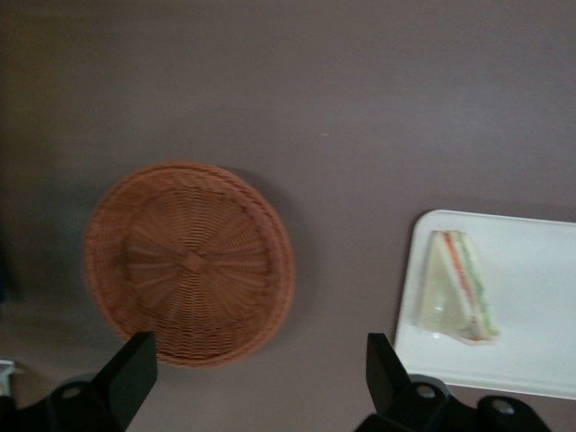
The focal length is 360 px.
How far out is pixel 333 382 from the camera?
1.835 feet

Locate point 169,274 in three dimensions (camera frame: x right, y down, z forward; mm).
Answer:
(-176, 88, 534)

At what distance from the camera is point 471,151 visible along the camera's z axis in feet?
1.57

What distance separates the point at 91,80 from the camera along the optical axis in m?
0.50

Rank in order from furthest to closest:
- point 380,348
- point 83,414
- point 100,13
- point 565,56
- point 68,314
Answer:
point 68,314, point 100,13, point 565,56, point 380,348, point 83,414

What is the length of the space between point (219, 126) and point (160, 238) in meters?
0.18

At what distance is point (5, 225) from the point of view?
1.809ft

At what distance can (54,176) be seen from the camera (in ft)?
1.74

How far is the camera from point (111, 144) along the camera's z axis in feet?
1.69

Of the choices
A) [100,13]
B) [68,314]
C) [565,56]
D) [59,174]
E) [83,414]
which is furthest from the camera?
[68,314]

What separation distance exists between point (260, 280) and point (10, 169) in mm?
404

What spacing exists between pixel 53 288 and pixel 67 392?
1.836 feet

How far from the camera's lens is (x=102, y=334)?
57.4 centimetres

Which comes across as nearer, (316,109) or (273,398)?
(316,109)

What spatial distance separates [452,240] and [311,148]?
0.771 feet

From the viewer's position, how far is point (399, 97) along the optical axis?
0.47m

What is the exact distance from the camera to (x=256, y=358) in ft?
1.84

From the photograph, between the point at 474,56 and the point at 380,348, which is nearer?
the point at 380,348

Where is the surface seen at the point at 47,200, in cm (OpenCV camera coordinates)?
(-36.0, -2.3, 53.9)

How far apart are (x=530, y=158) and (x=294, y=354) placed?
0.43 m

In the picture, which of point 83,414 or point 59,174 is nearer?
point 83,414

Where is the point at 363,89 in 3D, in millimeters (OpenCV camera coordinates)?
(99, -167, 476)

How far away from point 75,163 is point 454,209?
21.46 inches
